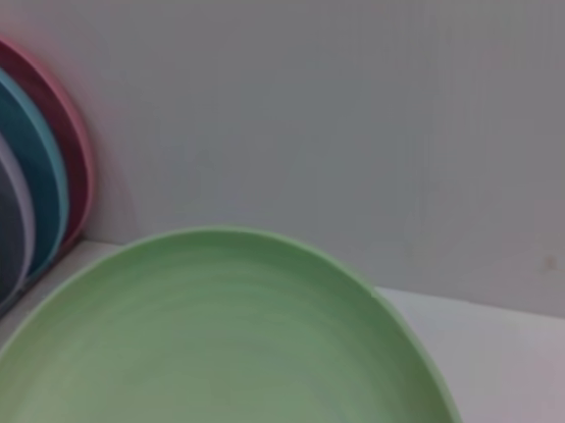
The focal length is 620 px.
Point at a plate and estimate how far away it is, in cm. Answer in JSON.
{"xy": [7, 106], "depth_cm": 40.2}
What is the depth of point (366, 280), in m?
0.438
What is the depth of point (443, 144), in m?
0.370
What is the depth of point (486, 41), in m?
0.333
